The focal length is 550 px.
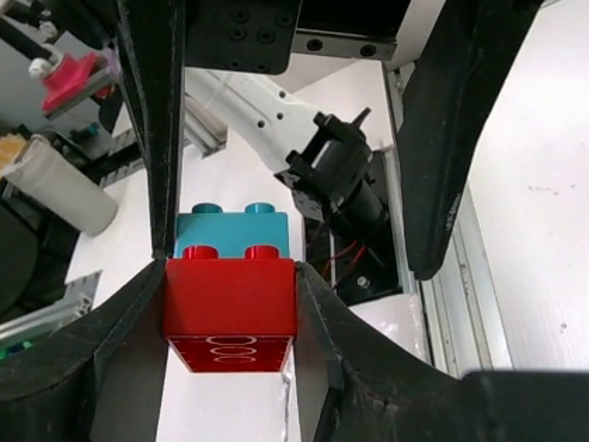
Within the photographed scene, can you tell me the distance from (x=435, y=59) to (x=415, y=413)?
141 mm

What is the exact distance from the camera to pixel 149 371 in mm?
113

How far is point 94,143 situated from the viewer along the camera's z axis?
2.683m

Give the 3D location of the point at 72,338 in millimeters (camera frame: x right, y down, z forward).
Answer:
(-37, 19, 89)

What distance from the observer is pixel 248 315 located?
12.9cm

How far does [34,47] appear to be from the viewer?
1357mm

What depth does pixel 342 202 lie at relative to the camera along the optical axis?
54.9 cm

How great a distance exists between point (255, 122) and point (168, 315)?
15.35 inches

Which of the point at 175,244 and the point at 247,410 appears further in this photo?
the point at 247,410

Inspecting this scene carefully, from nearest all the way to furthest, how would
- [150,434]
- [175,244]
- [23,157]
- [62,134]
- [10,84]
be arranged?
1. [150,434]
2. [175,244]
3. [23,157]
4. [10,84]
5. [62,134]

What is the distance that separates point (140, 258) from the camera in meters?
0.834

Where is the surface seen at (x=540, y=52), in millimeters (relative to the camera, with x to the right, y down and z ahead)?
(279, -192, 638)

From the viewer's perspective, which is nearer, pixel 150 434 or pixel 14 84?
pixel 150 434

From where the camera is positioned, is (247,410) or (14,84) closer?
(247,410)

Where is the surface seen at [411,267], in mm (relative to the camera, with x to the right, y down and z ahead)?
(35, 14, 171)

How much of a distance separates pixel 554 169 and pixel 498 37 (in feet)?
1.465

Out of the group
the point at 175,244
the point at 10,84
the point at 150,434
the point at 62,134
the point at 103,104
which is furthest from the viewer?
the point at 62,134

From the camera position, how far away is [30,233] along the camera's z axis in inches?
77.02

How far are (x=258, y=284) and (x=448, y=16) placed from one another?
0.095 meters

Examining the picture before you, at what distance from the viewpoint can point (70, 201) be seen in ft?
2.905

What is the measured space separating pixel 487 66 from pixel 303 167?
0.363m

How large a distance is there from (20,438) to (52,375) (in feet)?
0.065

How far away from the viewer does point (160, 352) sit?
124 mm
